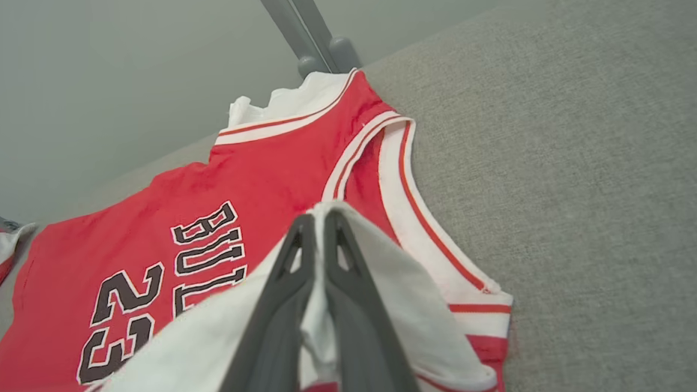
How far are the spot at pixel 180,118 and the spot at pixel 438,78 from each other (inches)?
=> 23.7 in
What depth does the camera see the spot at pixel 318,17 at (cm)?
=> 61.9 cm
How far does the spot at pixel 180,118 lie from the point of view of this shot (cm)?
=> 72.2 cm
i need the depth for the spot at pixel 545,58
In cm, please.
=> 25.7 cm
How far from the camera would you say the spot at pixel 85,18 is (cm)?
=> 55.5 cm
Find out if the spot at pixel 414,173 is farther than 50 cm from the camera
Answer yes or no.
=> No
